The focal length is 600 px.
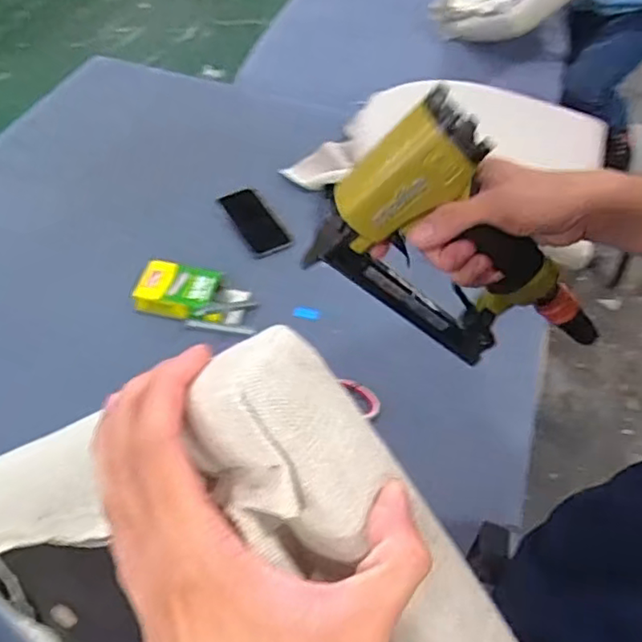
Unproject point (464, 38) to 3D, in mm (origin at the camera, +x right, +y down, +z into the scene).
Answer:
(352, -696, 1483)

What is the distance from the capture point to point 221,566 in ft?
0.664

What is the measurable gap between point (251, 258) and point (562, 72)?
1041 millimetres

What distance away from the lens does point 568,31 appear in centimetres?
148.2

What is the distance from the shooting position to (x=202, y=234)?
3.247 feet

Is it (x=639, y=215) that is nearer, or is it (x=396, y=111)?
(x=639, y=215)

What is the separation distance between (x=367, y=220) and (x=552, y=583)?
0.819ft

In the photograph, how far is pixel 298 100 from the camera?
1270 mm

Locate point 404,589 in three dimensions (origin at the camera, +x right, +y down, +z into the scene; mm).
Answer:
(28, 91, 204)

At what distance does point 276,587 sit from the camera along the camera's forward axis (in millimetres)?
203

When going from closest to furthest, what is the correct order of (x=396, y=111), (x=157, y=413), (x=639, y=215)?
(x=157, y=413), (x=639, y=215), (x=396, y=111)

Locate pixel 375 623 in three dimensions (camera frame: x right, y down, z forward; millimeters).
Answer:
(18, 100, 199)

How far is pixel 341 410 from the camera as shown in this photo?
22.9 centimetres

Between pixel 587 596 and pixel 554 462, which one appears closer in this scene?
pixel 587 596

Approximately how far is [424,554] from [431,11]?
64.55 inches

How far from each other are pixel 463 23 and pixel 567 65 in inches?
11.44

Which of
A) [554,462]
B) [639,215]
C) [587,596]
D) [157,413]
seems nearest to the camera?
[157,413]

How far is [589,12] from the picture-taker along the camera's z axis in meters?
1.477

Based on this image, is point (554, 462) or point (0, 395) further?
point (554, 462)

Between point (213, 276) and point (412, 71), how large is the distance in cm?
107.5

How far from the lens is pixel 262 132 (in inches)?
50.68

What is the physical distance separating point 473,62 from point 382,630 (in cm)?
163.0

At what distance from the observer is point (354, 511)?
0.221 metres
